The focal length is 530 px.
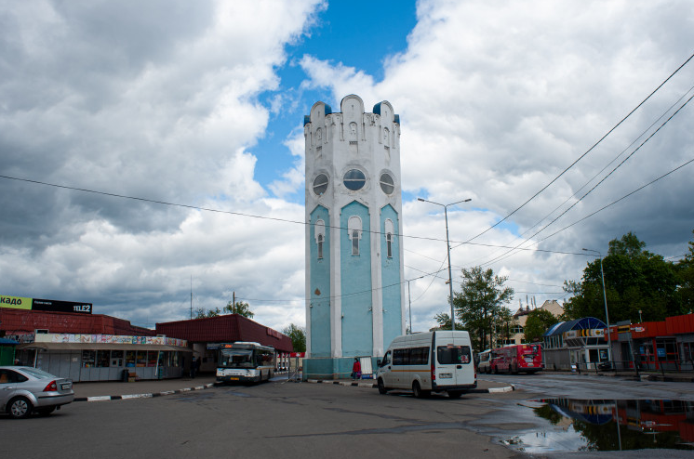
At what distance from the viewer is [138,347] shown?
38.2 metres

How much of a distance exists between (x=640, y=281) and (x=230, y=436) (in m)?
64.4

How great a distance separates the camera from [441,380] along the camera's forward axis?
2091 cm

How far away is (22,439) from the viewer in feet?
34.9

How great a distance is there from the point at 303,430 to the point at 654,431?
275 inches

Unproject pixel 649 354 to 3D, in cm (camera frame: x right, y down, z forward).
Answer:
(2507, 1035, 4375)

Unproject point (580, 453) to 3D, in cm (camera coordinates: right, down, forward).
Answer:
(361, 346, 816)

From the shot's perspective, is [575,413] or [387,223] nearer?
[575,413]

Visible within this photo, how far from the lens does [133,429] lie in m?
12.3

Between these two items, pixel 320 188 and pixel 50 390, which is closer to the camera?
pixel 50 390

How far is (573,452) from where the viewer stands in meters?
8.26

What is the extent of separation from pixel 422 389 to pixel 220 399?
342 inches

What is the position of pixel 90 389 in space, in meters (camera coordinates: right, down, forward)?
(-13.58, 8.49, 28.12)

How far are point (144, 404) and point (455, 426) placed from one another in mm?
13338

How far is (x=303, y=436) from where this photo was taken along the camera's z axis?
35.3 feet

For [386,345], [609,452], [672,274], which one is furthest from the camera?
[672,274]

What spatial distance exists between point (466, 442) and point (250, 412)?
8812 mm

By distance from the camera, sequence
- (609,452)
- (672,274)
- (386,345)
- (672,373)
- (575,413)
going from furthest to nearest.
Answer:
(672,274) > (386,345) > (672,373) > (575,413) > (609,452)

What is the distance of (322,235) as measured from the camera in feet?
142

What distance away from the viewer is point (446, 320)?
237 feet

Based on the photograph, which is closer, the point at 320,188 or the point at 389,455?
the point at 389,455

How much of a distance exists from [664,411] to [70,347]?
105ft

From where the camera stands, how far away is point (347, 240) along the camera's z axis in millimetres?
42571
